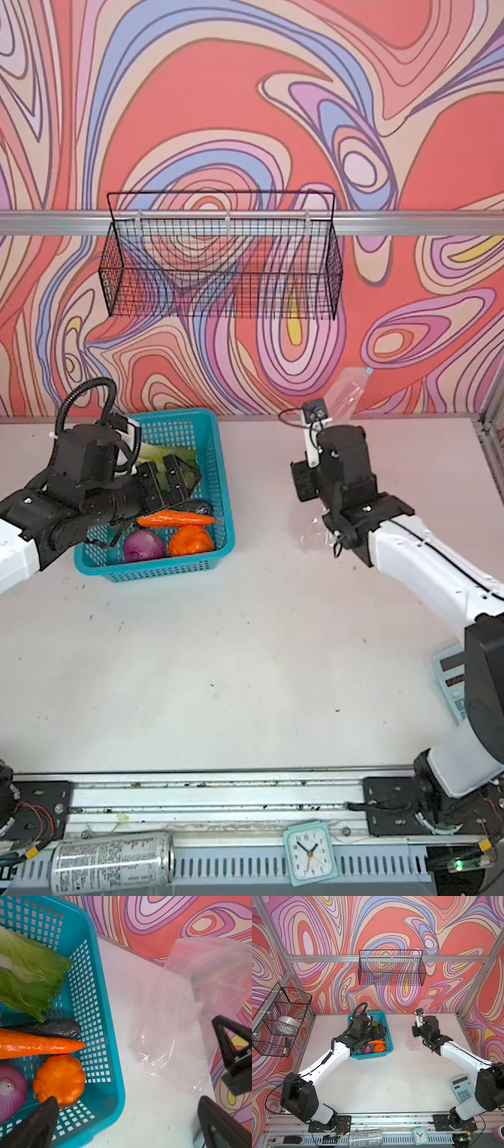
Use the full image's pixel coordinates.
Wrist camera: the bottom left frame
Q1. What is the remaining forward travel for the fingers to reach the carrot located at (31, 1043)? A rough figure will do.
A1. approximately 0.11 metres

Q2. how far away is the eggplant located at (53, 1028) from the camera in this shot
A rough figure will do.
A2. approximately 0.25 metres

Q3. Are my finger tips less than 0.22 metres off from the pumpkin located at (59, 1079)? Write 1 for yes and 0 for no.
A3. 1

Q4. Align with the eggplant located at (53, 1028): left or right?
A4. left

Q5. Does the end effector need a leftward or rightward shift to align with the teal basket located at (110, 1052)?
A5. left

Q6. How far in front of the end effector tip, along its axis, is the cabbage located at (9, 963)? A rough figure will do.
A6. approximately 0.14 metres

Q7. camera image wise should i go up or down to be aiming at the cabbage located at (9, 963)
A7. up

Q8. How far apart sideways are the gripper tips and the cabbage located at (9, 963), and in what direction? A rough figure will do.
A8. 0.15 metres left

